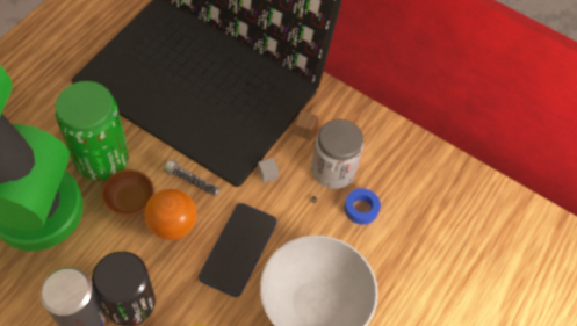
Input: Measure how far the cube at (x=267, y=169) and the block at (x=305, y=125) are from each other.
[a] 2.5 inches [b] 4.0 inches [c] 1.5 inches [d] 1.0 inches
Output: [b]
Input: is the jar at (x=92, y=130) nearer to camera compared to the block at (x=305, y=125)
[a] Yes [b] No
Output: [a]
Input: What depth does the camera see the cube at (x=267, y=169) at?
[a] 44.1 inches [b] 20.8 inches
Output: [a]
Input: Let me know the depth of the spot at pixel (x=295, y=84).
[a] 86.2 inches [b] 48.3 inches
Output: [b]
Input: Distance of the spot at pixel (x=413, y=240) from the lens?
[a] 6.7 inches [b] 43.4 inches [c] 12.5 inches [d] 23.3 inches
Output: [b]
